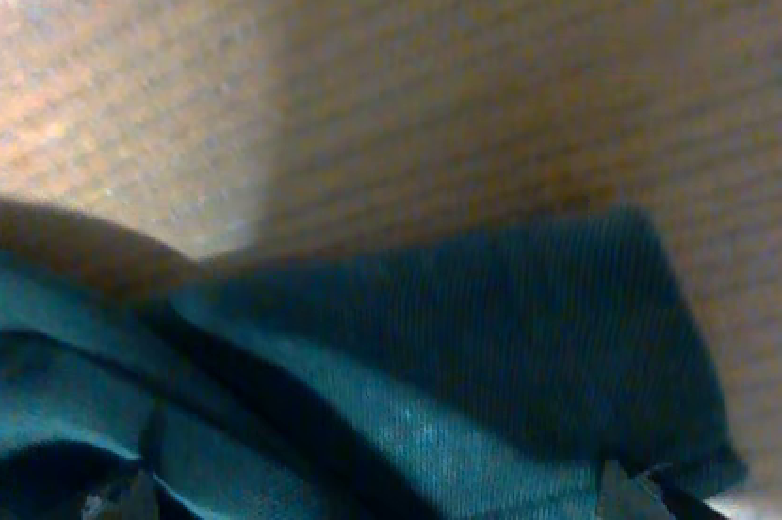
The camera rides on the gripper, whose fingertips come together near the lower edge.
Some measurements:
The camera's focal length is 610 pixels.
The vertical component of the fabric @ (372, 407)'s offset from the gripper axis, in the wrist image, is 9 millimeters up.
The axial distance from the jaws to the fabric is 14 millimeters.
